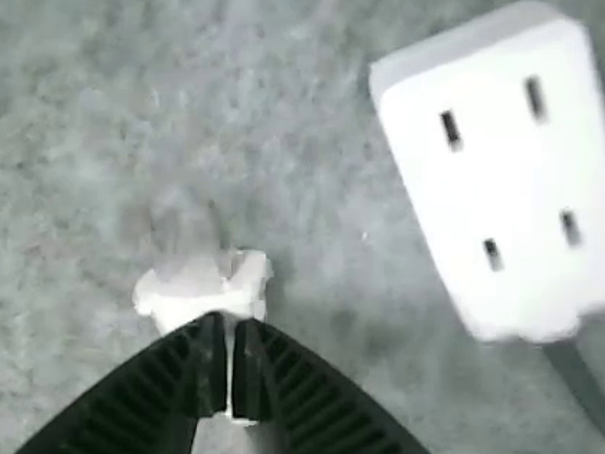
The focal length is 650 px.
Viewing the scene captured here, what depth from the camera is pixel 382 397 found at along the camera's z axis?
14.1cm

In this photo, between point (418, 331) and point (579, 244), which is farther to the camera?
point (418, 331)

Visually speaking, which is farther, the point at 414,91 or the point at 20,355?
the point at 20,355

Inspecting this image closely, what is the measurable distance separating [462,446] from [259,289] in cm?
6.3

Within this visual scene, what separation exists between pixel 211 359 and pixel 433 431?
0.193ft

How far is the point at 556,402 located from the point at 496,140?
0.071 m

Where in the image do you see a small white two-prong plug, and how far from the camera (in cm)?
[201, 290], 12.0 cm

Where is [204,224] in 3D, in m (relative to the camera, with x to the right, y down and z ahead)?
(-0.019, 0.000, 0.124)

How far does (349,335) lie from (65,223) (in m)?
0.061

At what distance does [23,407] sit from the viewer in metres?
0.146

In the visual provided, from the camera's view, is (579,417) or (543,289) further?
(579,417)

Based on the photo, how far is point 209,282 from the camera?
0.398 feet

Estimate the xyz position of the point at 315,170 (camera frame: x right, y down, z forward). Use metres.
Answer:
(0.002, -0.010, 0.118)

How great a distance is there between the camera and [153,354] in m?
0.112

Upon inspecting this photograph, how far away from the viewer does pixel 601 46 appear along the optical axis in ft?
0.350

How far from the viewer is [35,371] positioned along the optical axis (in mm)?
141

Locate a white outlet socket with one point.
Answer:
[510,174]

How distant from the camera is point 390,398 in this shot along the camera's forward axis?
14.2 cm

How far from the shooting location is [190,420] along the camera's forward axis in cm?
10.7
